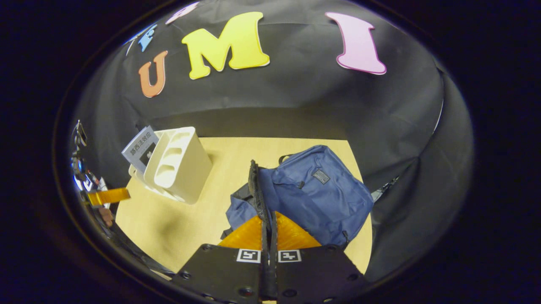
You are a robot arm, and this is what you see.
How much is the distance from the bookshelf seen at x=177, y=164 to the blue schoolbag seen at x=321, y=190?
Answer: around 433 mm
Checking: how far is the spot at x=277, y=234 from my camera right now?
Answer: around 96 mm
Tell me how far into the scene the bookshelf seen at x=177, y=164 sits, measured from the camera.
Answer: around 348 mm
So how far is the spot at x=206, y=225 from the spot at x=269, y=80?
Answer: around 585 mm
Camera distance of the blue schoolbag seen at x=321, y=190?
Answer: around 385 mm
